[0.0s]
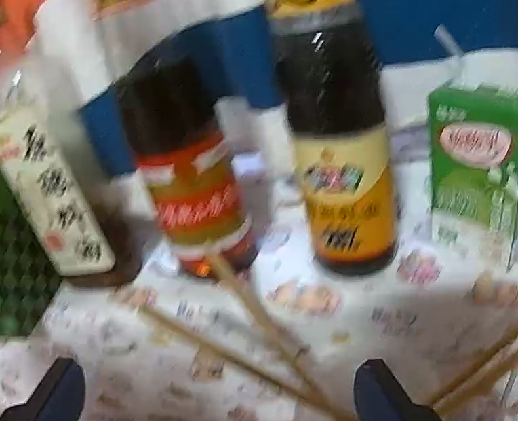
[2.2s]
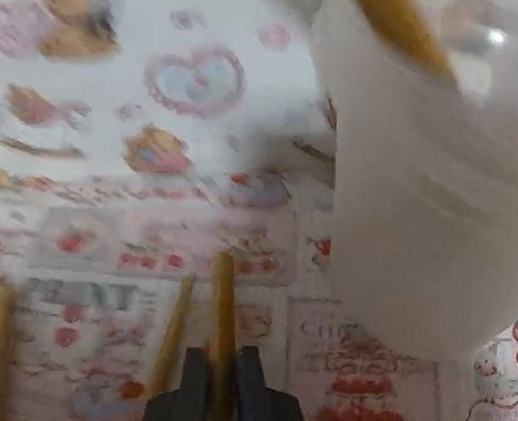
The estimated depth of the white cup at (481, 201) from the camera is 2 inches.
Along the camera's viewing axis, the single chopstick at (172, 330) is 6 inches out.
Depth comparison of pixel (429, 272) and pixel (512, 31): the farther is pixel (512, 31).
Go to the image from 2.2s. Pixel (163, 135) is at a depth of 7 inches.
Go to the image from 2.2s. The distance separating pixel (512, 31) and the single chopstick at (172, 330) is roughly 6 inches.
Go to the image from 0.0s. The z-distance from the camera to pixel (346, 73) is 8 inches.
